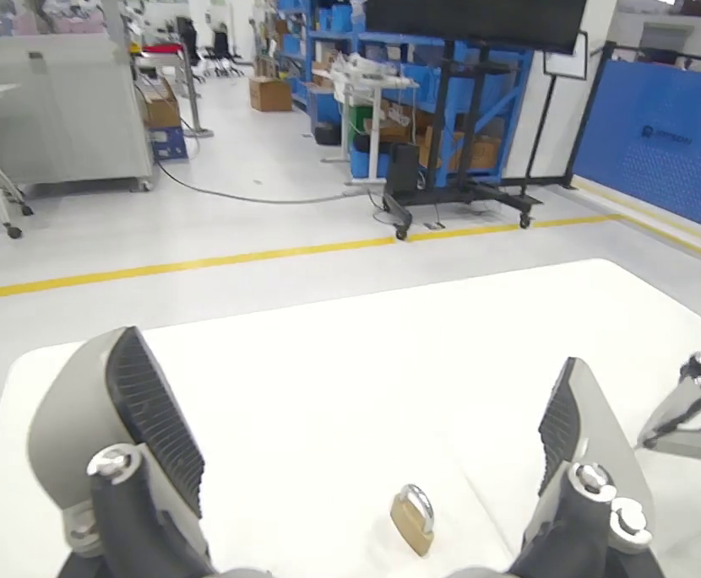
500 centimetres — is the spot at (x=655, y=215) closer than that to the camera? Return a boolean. true
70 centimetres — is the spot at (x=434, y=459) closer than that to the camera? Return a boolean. true
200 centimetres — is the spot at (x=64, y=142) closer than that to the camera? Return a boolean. false
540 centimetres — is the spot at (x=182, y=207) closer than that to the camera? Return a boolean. true
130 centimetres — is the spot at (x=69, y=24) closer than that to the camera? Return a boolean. false
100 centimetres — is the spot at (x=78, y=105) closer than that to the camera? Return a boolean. false
